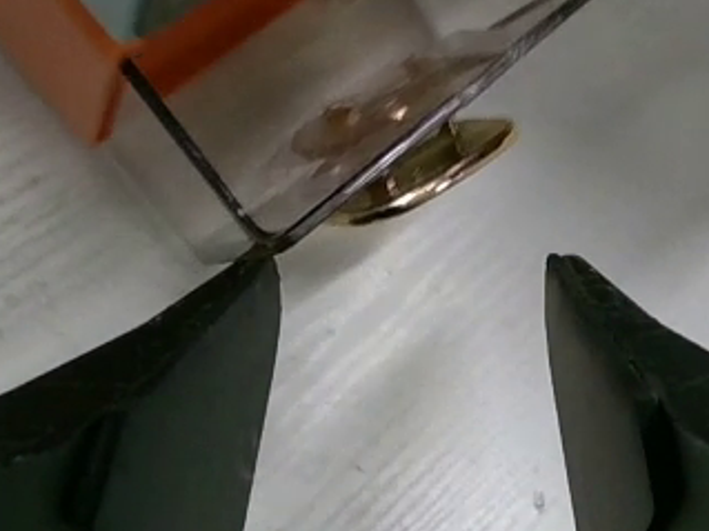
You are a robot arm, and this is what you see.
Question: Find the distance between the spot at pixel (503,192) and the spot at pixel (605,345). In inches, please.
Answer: Roughly 4.3 inches in a straight line.

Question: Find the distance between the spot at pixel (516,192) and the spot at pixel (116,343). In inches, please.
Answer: Roughly 4.8 inches in a straight line.

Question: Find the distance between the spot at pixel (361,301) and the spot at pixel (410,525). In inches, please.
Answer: Roughly 1.9 inches in a straight line.

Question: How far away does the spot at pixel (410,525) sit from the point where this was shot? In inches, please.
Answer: It's 7.6 inches away.

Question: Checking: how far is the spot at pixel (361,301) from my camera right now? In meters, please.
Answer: Looks like 0.192 meters.

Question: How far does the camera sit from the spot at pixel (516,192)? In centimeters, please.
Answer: About 20.5 centimeters from the camera.

